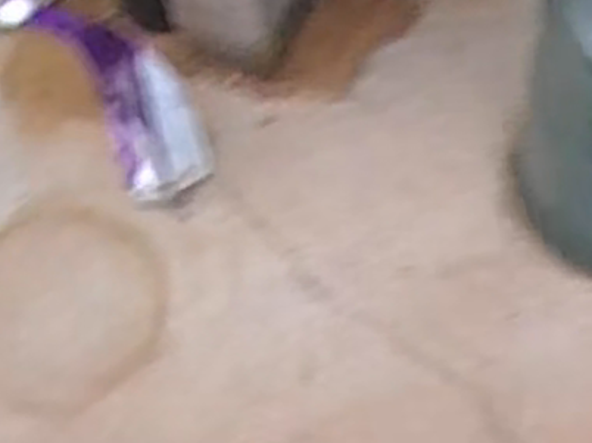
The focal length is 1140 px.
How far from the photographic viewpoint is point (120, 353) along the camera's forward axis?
127.0 centimetres

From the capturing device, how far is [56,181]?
4.438 feet

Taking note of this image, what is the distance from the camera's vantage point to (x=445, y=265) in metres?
1.275

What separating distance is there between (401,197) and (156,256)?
0.288 m

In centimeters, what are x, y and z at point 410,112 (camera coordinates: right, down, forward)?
(13.6, -13.0, 134.7)

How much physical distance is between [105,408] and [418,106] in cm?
49.7

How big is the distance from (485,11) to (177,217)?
1.475ft

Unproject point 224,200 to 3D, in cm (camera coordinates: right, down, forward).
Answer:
(-8.3, -2.4, 134.0)

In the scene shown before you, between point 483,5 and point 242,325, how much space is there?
0.494 m

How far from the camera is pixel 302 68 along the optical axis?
139.0cm

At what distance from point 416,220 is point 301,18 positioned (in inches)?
11.69

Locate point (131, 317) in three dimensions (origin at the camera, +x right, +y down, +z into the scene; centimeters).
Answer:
(-18.3, 10.7, 128.7)

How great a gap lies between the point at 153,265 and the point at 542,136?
46.5 centimetres

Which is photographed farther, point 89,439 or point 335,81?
point 335,81

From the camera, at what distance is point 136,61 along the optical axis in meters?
1.297

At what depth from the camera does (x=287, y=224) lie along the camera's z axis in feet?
4.344

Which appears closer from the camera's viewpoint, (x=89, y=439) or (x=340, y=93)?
(x=89, y=439)

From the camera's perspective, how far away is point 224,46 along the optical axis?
132.1 centimetres

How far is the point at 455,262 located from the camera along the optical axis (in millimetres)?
1274

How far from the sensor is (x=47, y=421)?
48.74 inches
